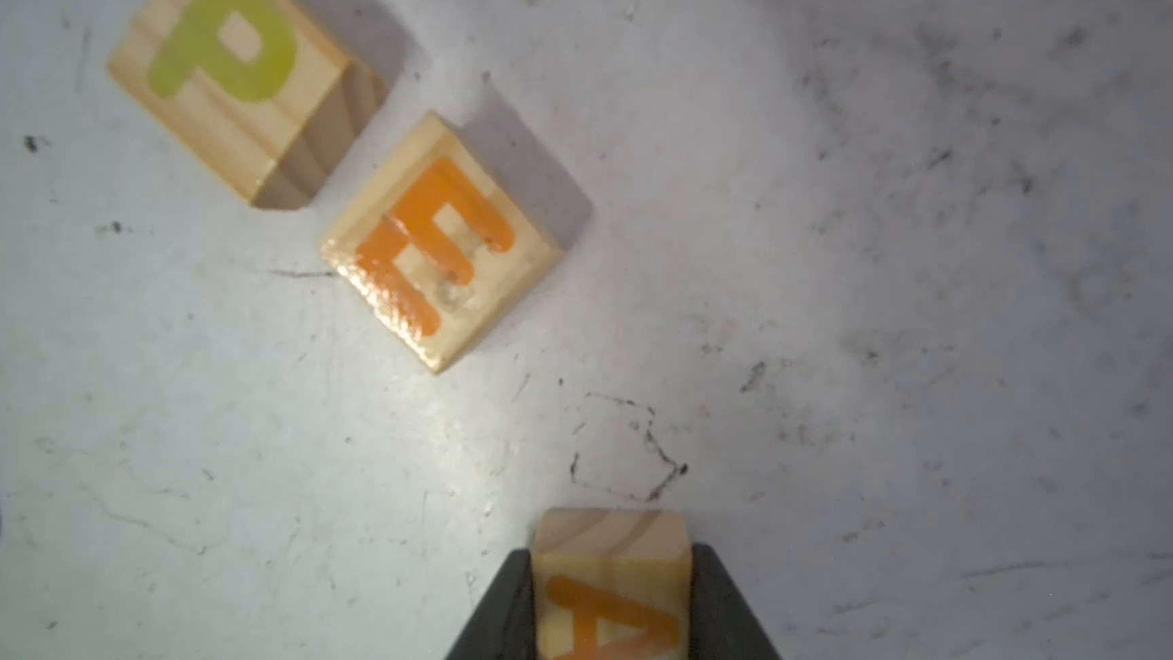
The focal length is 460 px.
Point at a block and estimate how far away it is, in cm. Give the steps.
Pixel: (227, 61)
Opposite edges: (179, 139), (301, 8)
Span in the image = sqrt((301 - 179)^2 + (139 - 8)^2) = 179 px
True span ≈ 2.9 cm
Distance = focal length * true span / span in the image = 460 * 2.9 / 179 = 7.5 cm
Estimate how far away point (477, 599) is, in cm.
10.2
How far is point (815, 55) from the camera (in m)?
0.083
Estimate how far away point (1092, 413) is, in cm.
9.1
